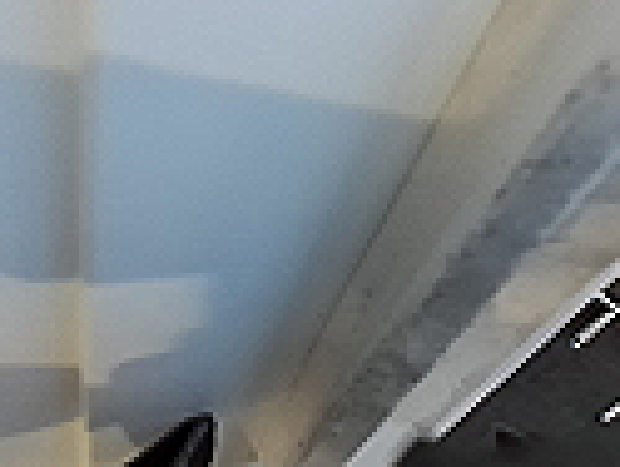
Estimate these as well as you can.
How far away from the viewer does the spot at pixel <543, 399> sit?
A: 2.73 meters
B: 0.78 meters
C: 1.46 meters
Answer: C
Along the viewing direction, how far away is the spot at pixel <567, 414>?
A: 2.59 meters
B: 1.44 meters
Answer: B
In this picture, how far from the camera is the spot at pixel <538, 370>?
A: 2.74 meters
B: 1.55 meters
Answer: B
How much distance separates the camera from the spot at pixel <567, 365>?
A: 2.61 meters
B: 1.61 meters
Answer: B
